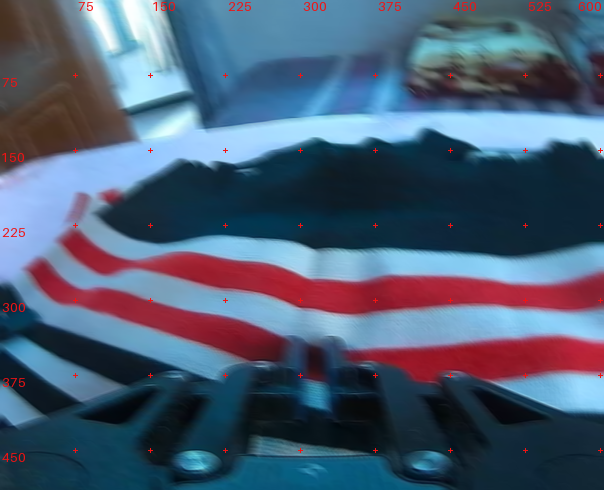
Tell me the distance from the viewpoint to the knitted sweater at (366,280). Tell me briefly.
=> 0.17 meters or so.
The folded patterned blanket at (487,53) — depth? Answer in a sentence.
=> I'd estimate 0.87 meters.
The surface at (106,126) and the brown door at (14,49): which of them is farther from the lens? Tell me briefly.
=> The surface at (106,126), I'd say.
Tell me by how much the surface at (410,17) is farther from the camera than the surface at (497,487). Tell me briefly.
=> 1.32 meters more distance.
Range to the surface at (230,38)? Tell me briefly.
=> 1.59 meters or so.
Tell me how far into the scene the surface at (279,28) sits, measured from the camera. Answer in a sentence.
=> That's 1.53 meters.
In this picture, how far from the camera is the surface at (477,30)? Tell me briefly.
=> About 1.05 meters from the camera.
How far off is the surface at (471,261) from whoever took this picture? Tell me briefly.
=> Approximately 0.16 meters.
